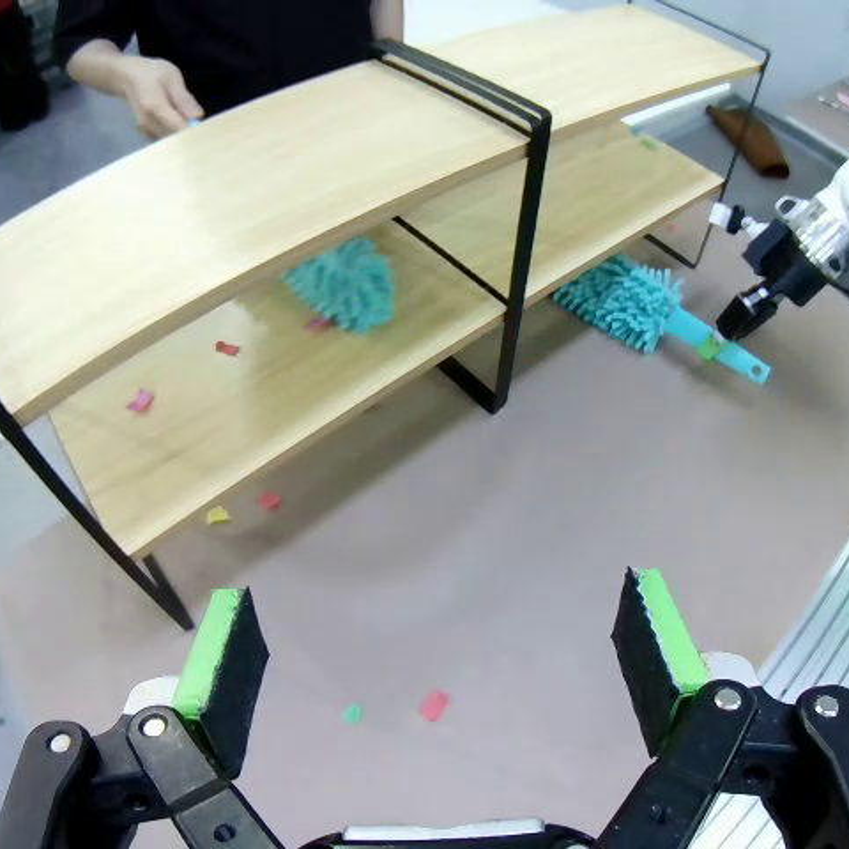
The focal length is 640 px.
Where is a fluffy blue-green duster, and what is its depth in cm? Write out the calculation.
Location: (344, 283)
Edges: (314, 307), (391, 269)
Size in the image = sqrt((391 - 314)^2 + (307 - 269)^2) = 86 px
Real size: about 7.9 cm
Depth = focal length * real size / size in the image = 640 * 7.9 / 86 = 58.8 cm
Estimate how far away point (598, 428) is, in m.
0.709
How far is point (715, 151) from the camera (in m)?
2.133
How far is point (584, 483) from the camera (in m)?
0.670
